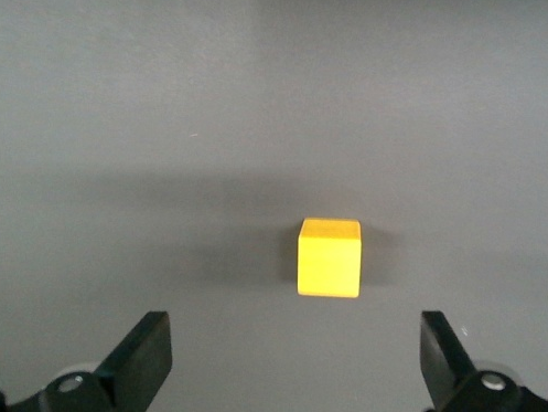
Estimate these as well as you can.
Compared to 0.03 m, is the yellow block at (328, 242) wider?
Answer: yes
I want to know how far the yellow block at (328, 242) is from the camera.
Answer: The depth at the yellow block at (328, 242) is 0.336 m.
